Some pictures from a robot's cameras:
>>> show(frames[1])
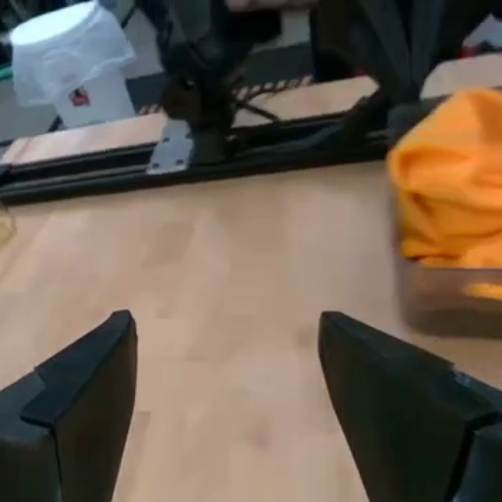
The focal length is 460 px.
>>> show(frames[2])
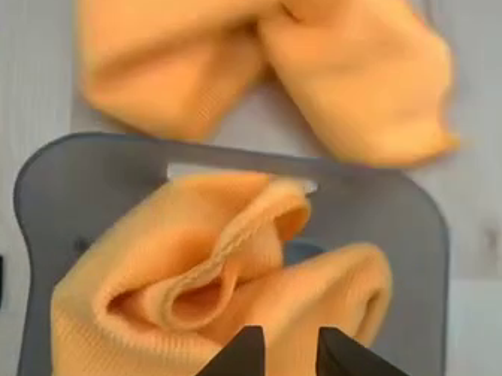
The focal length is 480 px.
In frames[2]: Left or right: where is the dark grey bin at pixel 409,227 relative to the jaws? Right
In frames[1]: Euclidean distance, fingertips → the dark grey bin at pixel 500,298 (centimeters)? 23.8 cm
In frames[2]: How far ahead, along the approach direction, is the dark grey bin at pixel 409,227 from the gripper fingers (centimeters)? 14.2 cm
